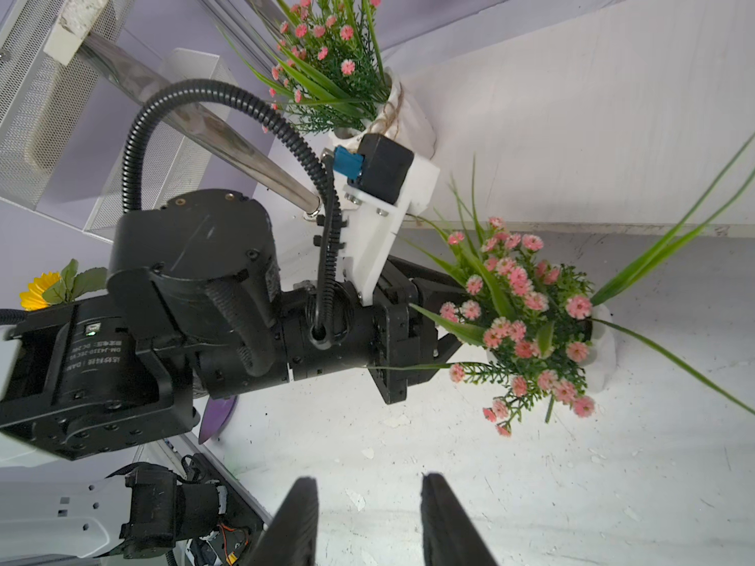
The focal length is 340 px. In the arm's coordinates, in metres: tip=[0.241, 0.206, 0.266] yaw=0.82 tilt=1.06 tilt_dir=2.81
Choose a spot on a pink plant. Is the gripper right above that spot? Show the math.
Pink plant: at (580, 306)
Going straight down, the gripper lands at: (550, 487)
Error right in the picture: about 0.057 m
Error up in the picture: about 0.077 m
Picture right, in the arm's axes = (cos(yaw), sin(yaw)) = (cos(0.82), sin(0.82)) = (0.682, 0.731)
Picture up, in the arm's axes = (-sin(yaw), cos(yaw)) = (-0.731, 0.682)
Move = error right * picture right + error up * picture up = 0.057 * (0.682, 0.731) + 0.077 * (-0.731, 0.682) = (-0.017, 0.094) m
Target = tip + move = (0.241, 0.206) + (-0.017, 0.094) = (0.224, 0.300) m
Distance to move = sqrt((-0.017)^2 + 0.094^2) = 0.096 m
Lined up (within 0.02 m)? 0.096 >= 0.02, so no
